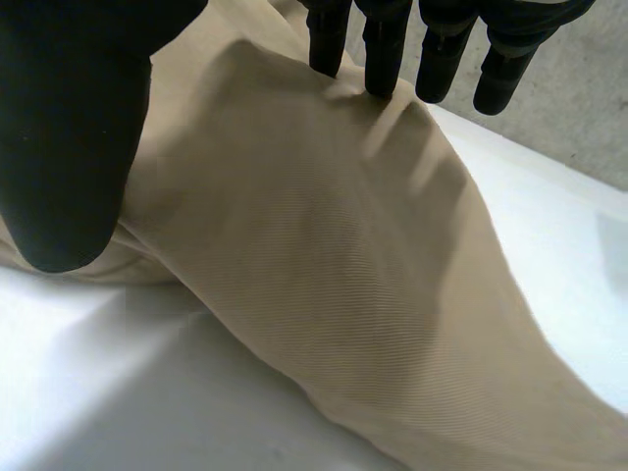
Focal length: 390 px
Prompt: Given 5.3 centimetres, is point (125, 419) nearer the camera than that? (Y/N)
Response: N.

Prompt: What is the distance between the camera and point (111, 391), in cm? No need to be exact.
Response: 12 centimetres.

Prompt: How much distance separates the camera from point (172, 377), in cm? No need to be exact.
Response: 13 centimetres.

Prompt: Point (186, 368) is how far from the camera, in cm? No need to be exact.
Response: 13 centimetres.

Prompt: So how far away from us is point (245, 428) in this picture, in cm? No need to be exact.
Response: 13 centimetres.

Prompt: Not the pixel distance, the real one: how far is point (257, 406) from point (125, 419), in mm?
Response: 41 millimetres.

